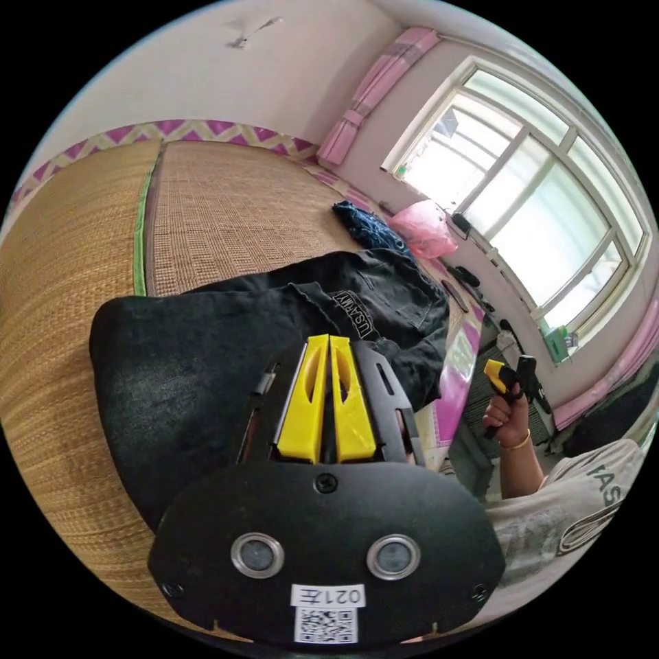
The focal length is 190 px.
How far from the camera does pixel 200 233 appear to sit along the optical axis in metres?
0.33

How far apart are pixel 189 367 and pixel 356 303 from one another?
298mm

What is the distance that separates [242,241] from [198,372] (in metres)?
0.31

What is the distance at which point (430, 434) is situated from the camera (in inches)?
13.88

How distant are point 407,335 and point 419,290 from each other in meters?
0.25

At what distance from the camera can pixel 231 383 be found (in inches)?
8.09

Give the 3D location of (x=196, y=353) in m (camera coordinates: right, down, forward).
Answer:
(-0.160, 0.023, 0.198)

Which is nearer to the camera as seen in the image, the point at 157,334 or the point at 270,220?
the point at 157,334

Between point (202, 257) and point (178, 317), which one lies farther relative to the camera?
point (202, 257)

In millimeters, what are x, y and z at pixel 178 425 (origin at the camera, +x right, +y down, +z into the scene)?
(-158, 93, 149)

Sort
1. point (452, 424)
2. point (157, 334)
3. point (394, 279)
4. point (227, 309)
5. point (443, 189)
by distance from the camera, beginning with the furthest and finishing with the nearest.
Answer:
1. point (443, 189)
2. point (394, 279)
3. point (452, 424)
4. point (227, 309)
5. point (157, 334)

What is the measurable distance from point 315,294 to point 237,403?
0.744ft

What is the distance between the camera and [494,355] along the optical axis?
1.18 m

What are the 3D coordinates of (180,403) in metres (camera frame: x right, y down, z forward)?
(-0.160, 0.073, 0.162)

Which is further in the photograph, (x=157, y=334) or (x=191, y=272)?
(x=191, y=272)

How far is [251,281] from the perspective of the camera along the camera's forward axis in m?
0.31

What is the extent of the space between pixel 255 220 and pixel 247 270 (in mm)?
219

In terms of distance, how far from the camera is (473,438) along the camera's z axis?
1.49m

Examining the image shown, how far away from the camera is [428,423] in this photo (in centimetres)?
36.6

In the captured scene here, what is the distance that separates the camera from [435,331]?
49.3cm

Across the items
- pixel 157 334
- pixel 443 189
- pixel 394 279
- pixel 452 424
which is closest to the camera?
pixel 157 334

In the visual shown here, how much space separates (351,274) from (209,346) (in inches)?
12.92

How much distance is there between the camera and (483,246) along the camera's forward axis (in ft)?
3.75
